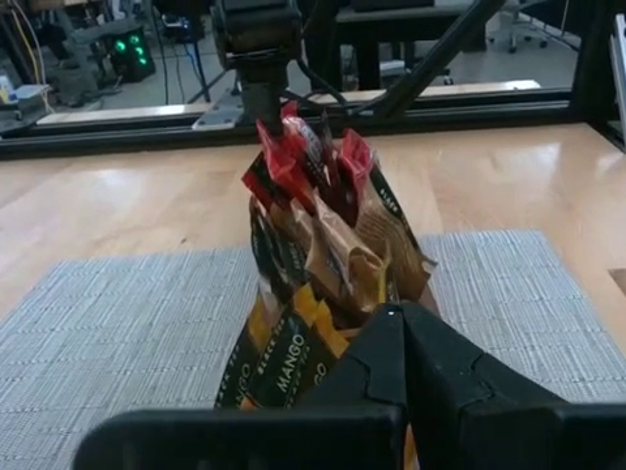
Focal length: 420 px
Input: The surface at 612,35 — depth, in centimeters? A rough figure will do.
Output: 38 cm.
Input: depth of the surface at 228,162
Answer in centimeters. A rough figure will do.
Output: 46 cm.
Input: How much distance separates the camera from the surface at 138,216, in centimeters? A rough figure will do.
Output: 39 cm.
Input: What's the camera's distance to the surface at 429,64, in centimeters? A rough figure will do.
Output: 42 cm.
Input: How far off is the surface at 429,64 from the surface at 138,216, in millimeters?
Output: 316 mm.
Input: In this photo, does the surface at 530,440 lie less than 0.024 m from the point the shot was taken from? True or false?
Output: False.
